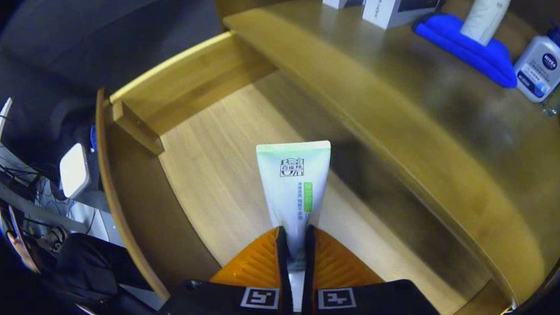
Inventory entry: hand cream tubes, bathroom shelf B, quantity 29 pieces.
Estimate depth: the spot at pixel (403, 113). (Unit: millimeters) Roughly is fine. -> That's 128 millimetres.
Pixel (155, 17) from the open drawer at pixel (214, 160), distance? (Unit: millimeters) Roughly is fine. -> I'd say 710 millimetres.
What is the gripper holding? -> A white tube
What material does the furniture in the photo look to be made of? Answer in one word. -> Wood
Estimate depth: the spot at pixel (471, 52). (Unit: millimeters) Roughly is fine. -> 137 millimetres, roughly.
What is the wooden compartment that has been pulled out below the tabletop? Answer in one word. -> Drawer
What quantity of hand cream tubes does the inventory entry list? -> 29 pieces
What's nearer the camera in this picture, pixel (392, 183) or pixel (393, 102)? -> Pixel (393, 102) is in front.
